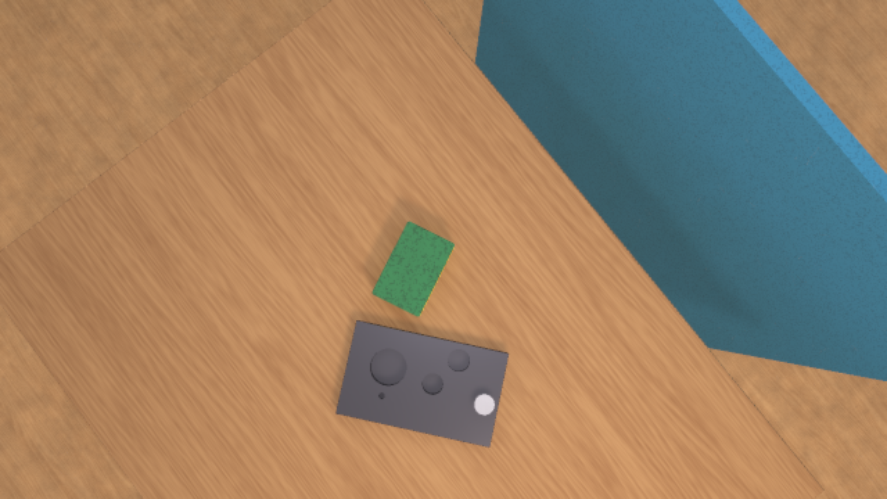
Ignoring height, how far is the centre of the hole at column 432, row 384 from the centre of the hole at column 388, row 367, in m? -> 0.06
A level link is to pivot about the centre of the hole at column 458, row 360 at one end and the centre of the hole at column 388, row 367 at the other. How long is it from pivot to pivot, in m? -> 0.09
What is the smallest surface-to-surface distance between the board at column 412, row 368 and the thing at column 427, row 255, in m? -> 0.02
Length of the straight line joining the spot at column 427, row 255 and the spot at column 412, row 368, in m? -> 0.14
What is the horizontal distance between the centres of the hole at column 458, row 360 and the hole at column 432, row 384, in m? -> 0.04
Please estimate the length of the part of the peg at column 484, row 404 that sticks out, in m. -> 0.01
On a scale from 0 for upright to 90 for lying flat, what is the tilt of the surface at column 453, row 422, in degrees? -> 90
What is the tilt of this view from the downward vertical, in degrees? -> 5
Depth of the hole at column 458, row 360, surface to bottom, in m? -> 0.01
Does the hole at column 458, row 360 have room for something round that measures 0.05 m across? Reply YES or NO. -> NO
